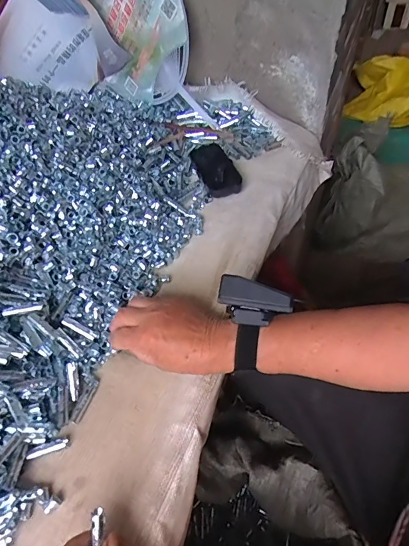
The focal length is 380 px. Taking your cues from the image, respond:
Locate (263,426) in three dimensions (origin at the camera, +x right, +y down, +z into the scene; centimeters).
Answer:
(9.8, 25.4, 63.0)

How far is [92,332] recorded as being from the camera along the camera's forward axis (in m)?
0.42

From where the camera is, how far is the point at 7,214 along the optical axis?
441 millimetres

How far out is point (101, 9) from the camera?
0.60 metres

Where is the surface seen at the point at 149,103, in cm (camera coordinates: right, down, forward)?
(-9.6, -29.1, 65.6)

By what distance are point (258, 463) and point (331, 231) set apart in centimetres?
81.2

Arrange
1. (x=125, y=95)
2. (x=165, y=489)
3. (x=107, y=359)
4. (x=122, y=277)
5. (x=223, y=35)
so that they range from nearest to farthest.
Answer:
1. (x=165, y=489)
2. (x=107, y=359)
3. (x=122, y=277)
4. (x=223, y=35)
5. (x=125, y=95)

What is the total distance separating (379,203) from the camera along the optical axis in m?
1.13

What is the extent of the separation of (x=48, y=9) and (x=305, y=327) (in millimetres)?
628

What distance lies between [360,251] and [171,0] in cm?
89.8

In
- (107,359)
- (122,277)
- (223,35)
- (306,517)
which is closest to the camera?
(107,359)

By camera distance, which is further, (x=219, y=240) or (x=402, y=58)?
(x=402, y=58)

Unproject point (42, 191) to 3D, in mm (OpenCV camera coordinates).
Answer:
(-200, -100, 469)

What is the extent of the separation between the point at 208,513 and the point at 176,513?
0.34 m

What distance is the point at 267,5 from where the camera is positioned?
0.52m

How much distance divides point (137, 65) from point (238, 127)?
7.82 inches

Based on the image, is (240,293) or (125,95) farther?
(125,95)

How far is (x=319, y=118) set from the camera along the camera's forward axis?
0.63m

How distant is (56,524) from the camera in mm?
339

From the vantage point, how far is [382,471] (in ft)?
1.25

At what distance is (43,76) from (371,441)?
774 mm

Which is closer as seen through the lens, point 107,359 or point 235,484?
point 107,359

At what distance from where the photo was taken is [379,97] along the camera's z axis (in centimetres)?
162.3
